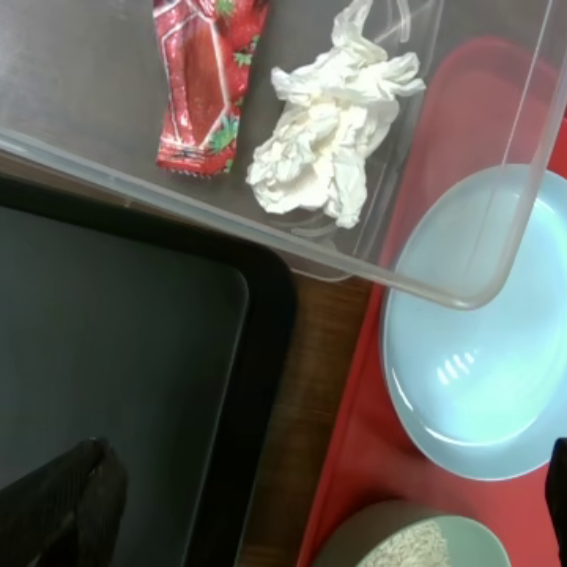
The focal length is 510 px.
From the tips of the fingers, how far forward along the approach axis is the red wrapper near (203, 87) (mm)? 155
How far above or below the gripper's pointing line is the red wrapper near (203, 87) in the wrist camera image (mm)? Use signs: + is up. 53
how much to nudge the hand left or right for the red wrapper near (203, 87)
In mm, please. Positive means right. -54
